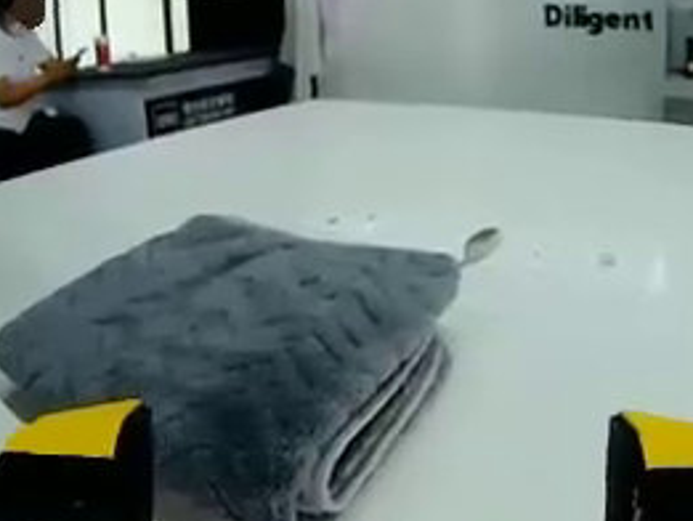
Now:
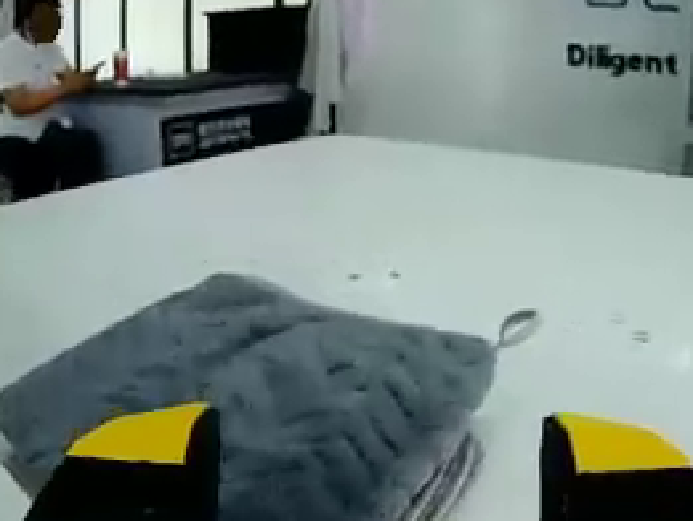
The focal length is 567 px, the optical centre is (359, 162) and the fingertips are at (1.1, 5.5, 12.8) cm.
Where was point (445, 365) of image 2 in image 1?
[410, 276]
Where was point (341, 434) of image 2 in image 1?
[310, 334]
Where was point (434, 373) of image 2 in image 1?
[398, 283]
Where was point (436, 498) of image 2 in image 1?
[404, 391]
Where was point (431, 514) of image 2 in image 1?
[400, 406]
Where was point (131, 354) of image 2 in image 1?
[120, 286]
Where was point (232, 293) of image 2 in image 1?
[211, 232]
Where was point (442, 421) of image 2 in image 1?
[406, 322]
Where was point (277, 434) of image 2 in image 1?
[251, 335]
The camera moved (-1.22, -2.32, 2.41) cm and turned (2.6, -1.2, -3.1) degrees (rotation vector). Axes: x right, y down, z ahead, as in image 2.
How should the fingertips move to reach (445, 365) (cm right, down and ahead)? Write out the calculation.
Match in image 1: (410, 276)
Lens distortion: too large to triangulate
Depth ~ 24.8 cm
Right of the camera ~ 4.0 cm
Down from the camera ~ 9.4 cm
From the fingertips = (right, down, depth) - fingertips = (4.0, 9.4, 24.8) - (1.1, 5.5, 12.8) = (2.9, 3.9, 12.0) cm
Between the fingers? no
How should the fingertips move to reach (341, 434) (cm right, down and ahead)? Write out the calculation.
Match in image 1: (310, 334)
Lens distortion: too large to triangulate
Depth ~ 19.2 cm
Right of the camera ~ -0.7 cm
Down from the camera ~ 10.0 cm
From the fingertips = (right, down, depth) - fingertips = (-0.7, 10.0, 19.2) - (1.1, 5.5, 12.8) = (-1.8, 4.5, 6.4) cm
Between the fingers? no
